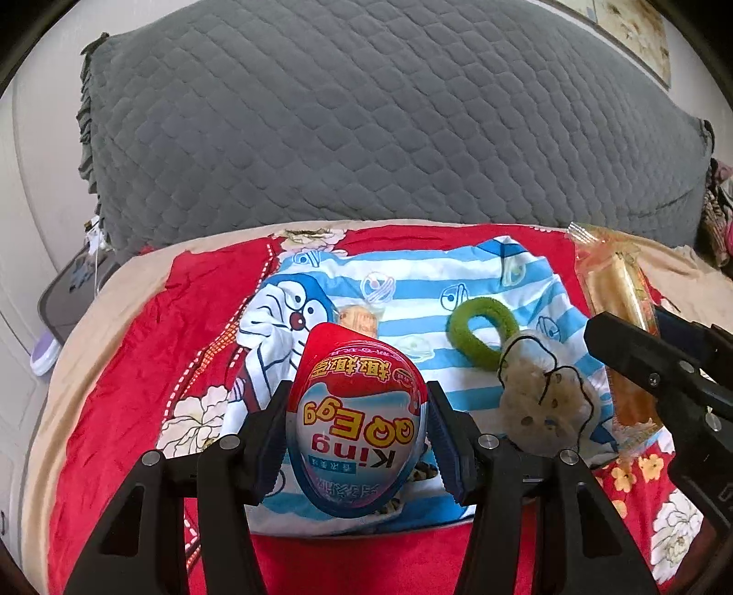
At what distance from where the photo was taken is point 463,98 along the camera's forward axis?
0.377m

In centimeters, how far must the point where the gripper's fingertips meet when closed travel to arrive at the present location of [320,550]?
12.1

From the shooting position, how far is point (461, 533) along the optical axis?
0.484 ft

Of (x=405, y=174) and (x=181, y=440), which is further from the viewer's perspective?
(x=405, y=174)

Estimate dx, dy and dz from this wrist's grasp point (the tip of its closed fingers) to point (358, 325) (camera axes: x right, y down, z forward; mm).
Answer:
(-4, -24, 128)

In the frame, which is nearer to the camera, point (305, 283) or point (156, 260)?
point (305, 283)

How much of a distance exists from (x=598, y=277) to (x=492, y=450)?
8.2cm

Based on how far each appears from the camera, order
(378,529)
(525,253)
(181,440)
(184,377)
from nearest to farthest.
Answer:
(378,529) → (181,440) → (184,377) → (525,253)

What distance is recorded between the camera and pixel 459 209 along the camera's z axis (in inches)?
19.76

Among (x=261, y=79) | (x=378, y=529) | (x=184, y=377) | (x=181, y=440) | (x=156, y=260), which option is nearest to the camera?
(x=378, y=529)

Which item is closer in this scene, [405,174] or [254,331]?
[254,331]

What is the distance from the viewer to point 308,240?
1.354 ft

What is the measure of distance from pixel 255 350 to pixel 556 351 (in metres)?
0.241

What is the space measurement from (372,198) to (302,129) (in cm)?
17.9

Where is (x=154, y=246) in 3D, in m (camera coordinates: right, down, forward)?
(-0.453, -0.145, 0.482)

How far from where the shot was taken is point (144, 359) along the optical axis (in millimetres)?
252

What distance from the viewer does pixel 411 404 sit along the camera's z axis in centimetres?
9.0

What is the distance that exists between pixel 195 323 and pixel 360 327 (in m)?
0.198

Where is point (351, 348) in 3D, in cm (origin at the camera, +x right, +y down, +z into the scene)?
(-0.4, 1.3, 10.1)

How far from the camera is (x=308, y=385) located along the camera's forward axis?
93 mm

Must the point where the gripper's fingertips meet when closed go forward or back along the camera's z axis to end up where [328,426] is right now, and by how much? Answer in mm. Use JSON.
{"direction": "back", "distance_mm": 50}

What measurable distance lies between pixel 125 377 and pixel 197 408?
12.2 centimetres

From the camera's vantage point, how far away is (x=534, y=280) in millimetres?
261

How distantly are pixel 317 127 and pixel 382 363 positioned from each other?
1.519 ft

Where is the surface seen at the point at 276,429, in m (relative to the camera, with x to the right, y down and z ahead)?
(-0.029, 0.039, 0.087)

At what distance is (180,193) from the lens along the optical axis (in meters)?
0.432

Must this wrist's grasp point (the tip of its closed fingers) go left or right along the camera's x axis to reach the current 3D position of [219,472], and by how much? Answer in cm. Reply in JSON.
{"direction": "left", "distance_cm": 3.7}
